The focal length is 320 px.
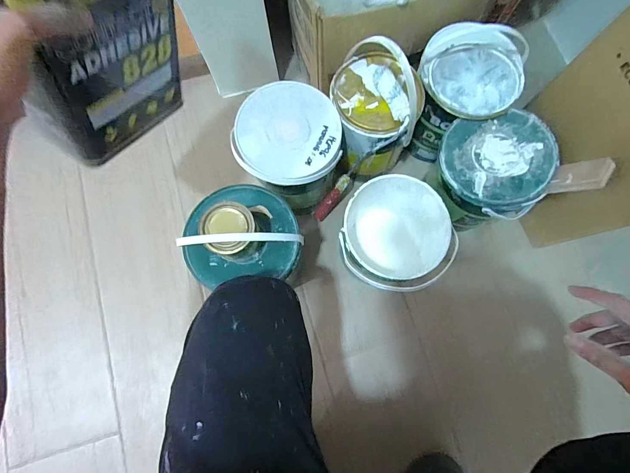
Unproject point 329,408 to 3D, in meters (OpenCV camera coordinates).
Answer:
(0.029, 0.330, 0.628)

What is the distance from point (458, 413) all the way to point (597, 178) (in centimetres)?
48.0

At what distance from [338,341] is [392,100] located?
463mm

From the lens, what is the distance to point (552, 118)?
1.714 feet

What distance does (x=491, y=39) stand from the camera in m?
0.540

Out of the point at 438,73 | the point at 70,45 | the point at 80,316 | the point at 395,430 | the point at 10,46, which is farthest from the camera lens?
the point at 80,316

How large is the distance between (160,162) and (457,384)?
0.784 meters

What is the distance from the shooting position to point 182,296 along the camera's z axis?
2.285ft

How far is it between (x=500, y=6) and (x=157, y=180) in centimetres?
90.9

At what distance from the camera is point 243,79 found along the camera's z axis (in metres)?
0.721

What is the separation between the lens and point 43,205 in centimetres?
72.7

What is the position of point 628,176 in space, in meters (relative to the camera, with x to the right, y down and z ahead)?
(0.452, -0.087, 0.445)

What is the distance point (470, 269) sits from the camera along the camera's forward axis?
68.0 centimetres

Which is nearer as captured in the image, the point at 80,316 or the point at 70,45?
the point at 70,45

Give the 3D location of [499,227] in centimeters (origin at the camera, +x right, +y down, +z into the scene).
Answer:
(40.8, -2.1, 69.7)

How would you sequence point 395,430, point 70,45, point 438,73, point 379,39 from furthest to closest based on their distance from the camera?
point 395,430
point 438,73
point 379,39
point 70,45

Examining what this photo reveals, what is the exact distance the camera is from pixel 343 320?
0.666 m

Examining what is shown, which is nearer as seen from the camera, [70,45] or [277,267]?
[70,45]

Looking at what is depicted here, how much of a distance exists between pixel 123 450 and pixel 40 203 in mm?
534

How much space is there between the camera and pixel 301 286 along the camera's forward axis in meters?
0.686

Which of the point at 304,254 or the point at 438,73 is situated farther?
the point at 304,254

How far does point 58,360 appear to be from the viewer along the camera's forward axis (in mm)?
662

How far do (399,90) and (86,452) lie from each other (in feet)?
2.810
